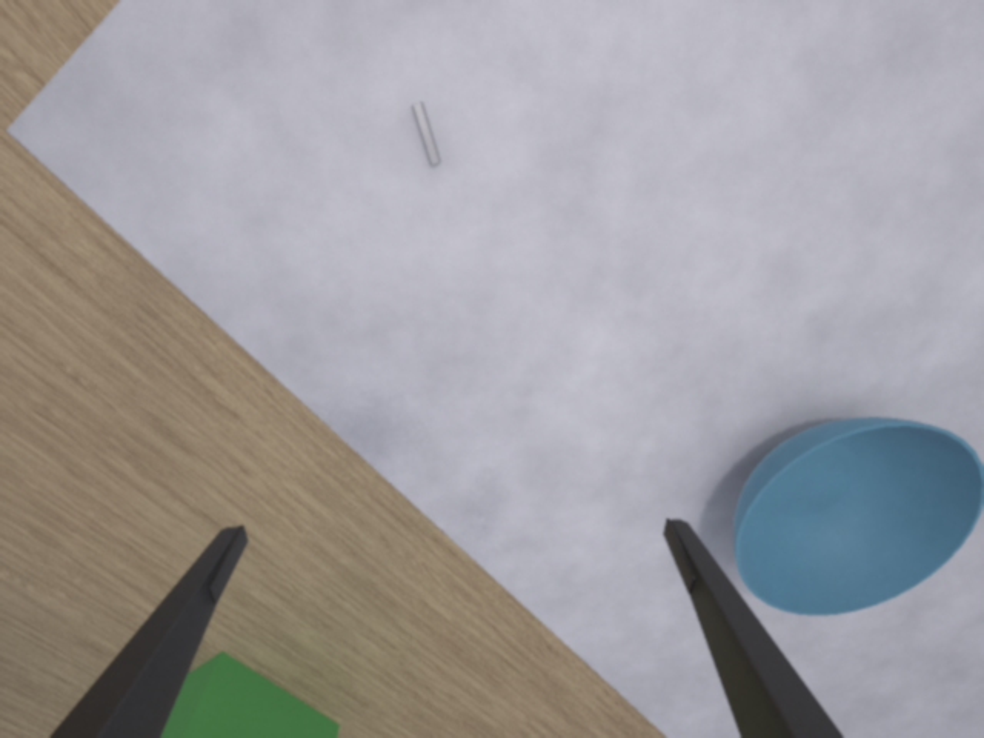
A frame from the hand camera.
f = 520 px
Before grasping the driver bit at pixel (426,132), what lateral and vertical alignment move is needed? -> I'd say 2.4 centimetres left and 6.5 centimetres up.
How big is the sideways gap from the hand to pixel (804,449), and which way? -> That's 23.1 centimetres right.
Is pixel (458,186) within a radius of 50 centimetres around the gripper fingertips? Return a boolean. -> true
